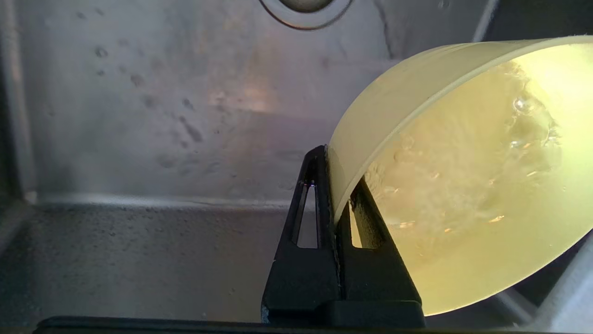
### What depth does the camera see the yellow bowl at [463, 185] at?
6.2 inches.

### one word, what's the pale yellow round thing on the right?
bowl

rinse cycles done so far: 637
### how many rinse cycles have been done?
637 cycles

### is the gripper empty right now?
No, it's holding something by the rim.

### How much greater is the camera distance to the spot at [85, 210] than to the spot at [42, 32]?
2.5 inches.

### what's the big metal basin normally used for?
washing dishes

